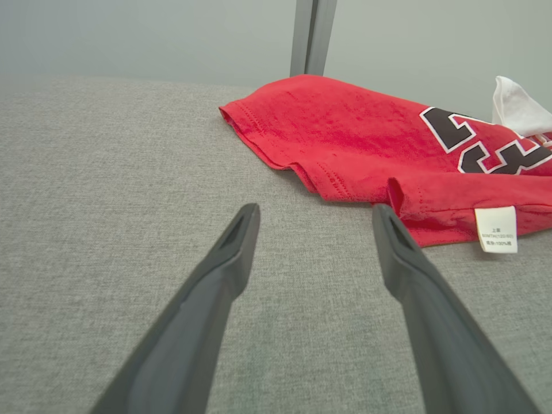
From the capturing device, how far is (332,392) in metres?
0.127

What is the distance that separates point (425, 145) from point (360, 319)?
16.6 cm

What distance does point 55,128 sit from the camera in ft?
0.811

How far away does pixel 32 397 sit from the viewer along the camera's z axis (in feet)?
0.396

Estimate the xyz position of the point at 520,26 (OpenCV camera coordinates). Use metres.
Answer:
(0.569, -0.424, 0.555)

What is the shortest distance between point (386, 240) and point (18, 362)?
0.535 ft

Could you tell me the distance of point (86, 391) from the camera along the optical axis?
4.86 inches

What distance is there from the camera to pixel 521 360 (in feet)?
0.445

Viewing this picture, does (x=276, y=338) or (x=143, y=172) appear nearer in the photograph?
(x=276, y=338)

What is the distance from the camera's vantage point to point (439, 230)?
0.599ft

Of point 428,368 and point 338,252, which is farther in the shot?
point 338,252

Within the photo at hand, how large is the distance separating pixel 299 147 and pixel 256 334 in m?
0.157

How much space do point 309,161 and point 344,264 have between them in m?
0.077

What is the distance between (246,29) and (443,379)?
0.647 metres

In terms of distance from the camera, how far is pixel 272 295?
0.154 meters

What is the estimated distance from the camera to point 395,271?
0.077 m

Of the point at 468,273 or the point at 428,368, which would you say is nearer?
the point at 428,368

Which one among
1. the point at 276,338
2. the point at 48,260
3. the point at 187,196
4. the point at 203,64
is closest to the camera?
the point at 276,338

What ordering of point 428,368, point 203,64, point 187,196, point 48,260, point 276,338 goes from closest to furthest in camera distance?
point 428,368, point 276,338, point 48,260, point 187,196, point 203,64

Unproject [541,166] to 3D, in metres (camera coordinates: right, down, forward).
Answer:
(0.219, -0.033, 0.201)

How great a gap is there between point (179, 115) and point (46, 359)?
8.43 inches

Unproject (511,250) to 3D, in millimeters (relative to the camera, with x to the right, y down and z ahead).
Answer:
(155, 29, 165)

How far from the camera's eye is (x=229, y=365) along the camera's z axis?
0.132m
